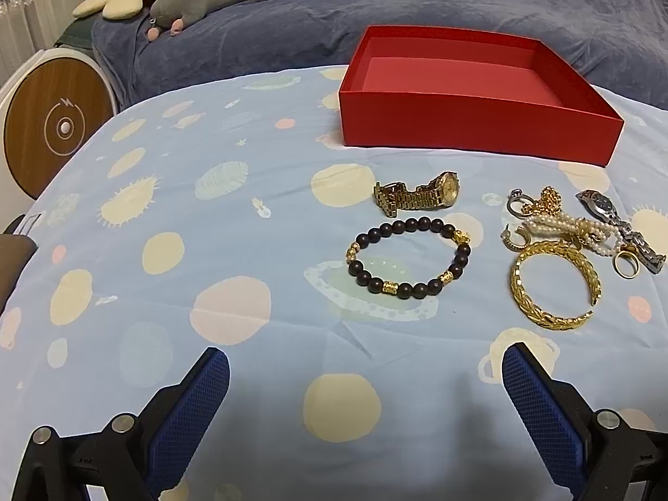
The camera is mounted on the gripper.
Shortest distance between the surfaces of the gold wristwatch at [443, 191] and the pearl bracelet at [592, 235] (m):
0.05
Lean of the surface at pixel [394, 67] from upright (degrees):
88
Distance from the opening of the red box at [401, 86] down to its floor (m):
0.05
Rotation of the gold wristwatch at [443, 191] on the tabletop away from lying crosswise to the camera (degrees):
3
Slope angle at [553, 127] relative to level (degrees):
90
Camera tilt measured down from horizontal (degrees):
49
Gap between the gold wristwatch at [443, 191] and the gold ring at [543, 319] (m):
0.06
